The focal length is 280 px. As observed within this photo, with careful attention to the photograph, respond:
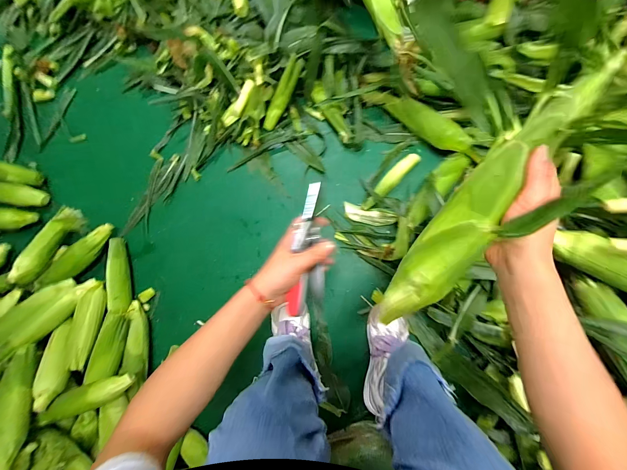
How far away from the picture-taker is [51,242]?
0.73m

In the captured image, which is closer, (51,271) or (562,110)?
(562,110)

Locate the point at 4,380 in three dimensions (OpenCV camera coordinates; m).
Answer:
(-0.639, 0.301, 0.576)

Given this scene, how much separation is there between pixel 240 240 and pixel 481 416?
69.7cm

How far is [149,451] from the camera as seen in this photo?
310mm

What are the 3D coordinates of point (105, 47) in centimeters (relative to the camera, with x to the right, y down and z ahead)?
(-65.2, -58.9, 87.4)

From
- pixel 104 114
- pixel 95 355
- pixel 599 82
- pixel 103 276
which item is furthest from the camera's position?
pixel 104 114

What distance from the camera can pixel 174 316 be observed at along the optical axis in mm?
744

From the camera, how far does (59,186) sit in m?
0.86

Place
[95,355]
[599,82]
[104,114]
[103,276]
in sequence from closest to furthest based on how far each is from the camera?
1. [599,82]
2. [95,355]
3. [103,276]
4. [104,114]

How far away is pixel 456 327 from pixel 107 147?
3.893ft

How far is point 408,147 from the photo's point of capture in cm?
74.2

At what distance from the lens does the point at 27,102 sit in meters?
0.89

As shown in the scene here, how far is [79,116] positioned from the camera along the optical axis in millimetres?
848

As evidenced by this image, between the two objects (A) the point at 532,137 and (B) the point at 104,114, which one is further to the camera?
(B) the point at 104,114

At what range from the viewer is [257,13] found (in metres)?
0.67

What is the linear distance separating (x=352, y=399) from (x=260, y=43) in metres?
0.91

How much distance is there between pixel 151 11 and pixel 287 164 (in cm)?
62.4

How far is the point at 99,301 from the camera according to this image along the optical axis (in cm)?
68.8

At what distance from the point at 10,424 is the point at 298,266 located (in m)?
0.75

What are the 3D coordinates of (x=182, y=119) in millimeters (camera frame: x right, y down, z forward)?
(-388, -342, 826)

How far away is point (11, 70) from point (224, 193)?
828 mm
